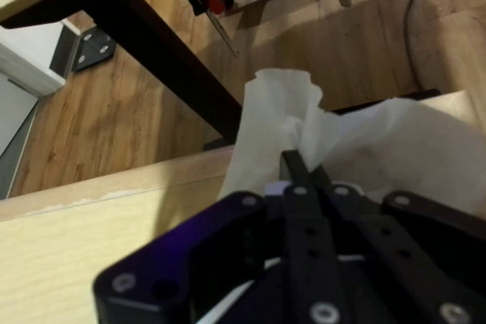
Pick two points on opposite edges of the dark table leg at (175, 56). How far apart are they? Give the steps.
True size ≈ 8.7 cm
Opposite edges: (156, 76), (187, 46)
Size in the image = sqrt((187 - 156)^2 + (76 - 46)^2) = 43 px
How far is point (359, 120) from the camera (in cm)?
16.4
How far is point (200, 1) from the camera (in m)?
0.481
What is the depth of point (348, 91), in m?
1.084
